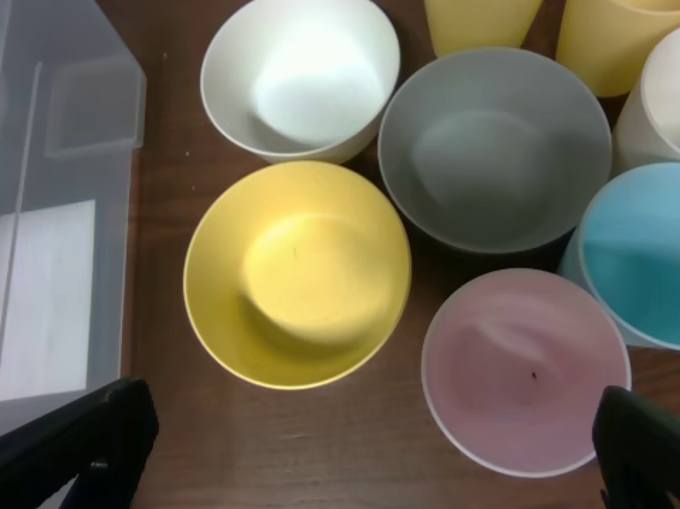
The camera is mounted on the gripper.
Operator: Work out whether, in its camera frame, the gripper shifts up or down to point straight at the container @ x=33, y=78.
Robot: up
Operator: Work out whether, in its camera frame, the gripper shifts up or down to point straight at the white cup @ x=301, y=67.
Robot: up
Operator: Depth reading at the light blue cup @ x=679, y=258 (cm)? No need to be exact. Say it as you would aloud.
Robot: twenty-three centimetres
Operator: What's the remaining forward stroke to the container @ x=33, y=78 (cm)? No need to be exact. Say it as you would aloud.
Robot: twenty-seven centimetres
Operator: How far left or right should I steer the arm to line up with the pink cup @ x=524, y=353 (cm)? No need to be exact. Say it as you would aloud.
Robot: right by eight centimetres
Operator: How much more forward travel do the fingers need to be level with the white cup @ x=301, y=67 (cm)? No need to be exact. Say it as you would aloud.
Robot: twenty-seven centimetres
Operator: How far am I from the yellow bowl @ x=297, y=268, measured at the fingertips (cm)? No need to be exact. Say it as you would aloud.
Robot: nineteen centimetres
Operator: The light blue cup @ x=679, y=258 is on the left or the right of the end effector?
Robot: right
